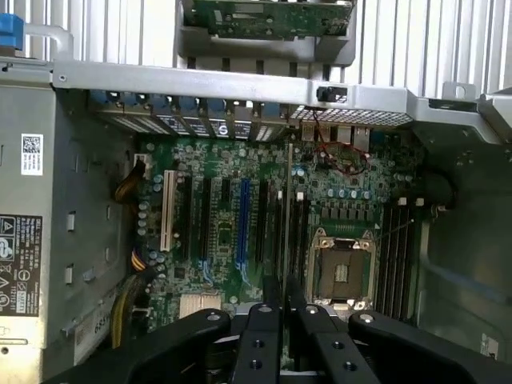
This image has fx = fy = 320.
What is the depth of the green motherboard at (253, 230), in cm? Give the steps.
True size ≈ 27.1 cm
Edges: (137, 232), (380, 229)
Apparent size = sqrt((380 - 137)^2 + (232 - 229)^2) = 243 px
Depth = focal length * true size / apparent size = 320 * 27.1 / 243 = 35.7 cm
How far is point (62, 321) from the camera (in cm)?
21.9
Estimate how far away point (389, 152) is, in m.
0.359
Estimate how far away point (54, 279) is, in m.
0.207
